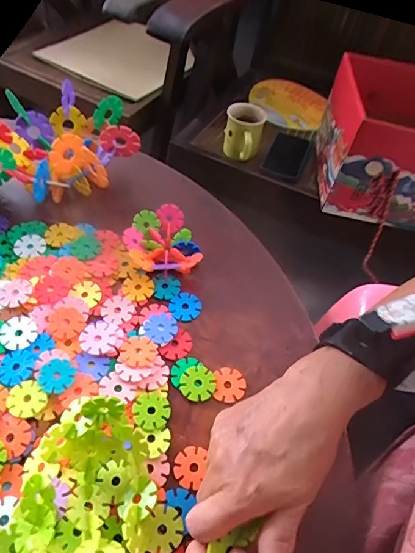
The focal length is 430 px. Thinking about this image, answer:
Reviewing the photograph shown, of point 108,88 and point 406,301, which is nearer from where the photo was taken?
point 406,301

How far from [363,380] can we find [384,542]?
5.23 inches

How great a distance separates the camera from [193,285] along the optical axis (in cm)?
44.7

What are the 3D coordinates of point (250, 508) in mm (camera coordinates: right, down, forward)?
(26, 139, 257)

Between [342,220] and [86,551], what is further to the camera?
[342,220]

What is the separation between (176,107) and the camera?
985 mm

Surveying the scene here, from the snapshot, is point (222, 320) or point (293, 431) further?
point (222, 320)

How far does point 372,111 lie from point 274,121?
0.213 metres

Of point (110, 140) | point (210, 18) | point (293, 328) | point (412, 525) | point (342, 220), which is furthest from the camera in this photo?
point (210, 18)

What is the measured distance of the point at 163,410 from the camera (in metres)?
0.367

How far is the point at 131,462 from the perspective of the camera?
0.322 m

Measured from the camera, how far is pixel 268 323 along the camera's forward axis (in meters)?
0.424

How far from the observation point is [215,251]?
0.473m

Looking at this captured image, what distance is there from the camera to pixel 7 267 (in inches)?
17.13

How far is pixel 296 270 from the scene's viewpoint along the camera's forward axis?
37.94 inches

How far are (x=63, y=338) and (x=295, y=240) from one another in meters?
0.603

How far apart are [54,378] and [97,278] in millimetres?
111

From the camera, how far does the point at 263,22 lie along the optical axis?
1046mm

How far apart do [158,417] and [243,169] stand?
22.75 inches

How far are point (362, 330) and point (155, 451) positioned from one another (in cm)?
19.5

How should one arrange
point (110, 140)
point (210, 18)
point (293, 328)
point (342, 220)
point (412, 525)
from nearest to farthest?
1. point (412, 525)
2. point (293, 328)
3. point (110, 140)
4. point (342, 220)
5. point (210, 18)

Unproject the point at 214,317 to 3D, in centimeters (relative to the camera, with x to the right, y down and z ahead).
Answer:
(0.7, 4.1, 42.7)

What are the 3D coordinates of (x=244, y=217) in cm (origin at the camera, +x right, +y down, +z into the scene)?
(8.0, -12.8, 92.7)
